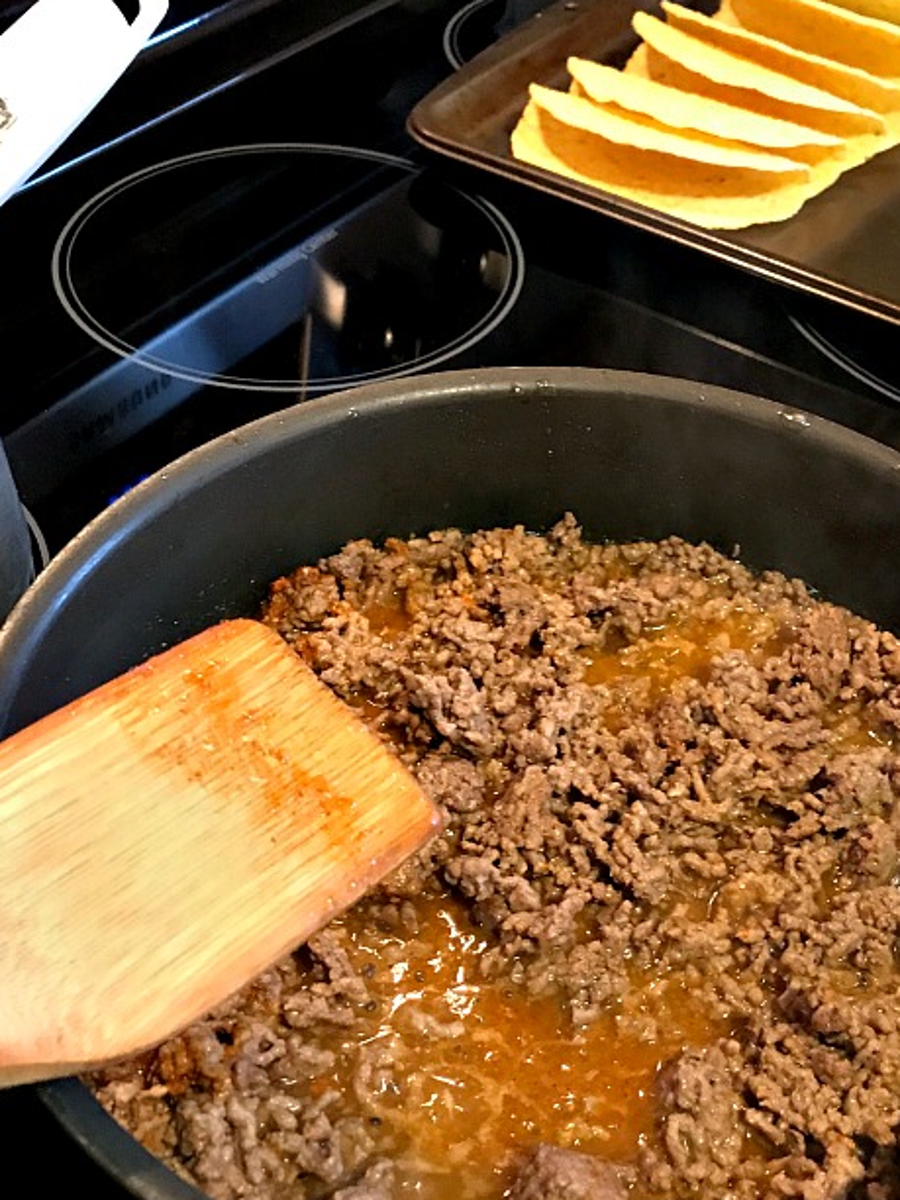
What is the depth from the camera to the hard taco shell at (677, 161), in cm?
64.6
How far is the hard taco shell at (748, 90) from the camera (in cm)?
69.7
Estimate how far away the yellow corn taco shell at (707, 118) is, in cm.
66.5
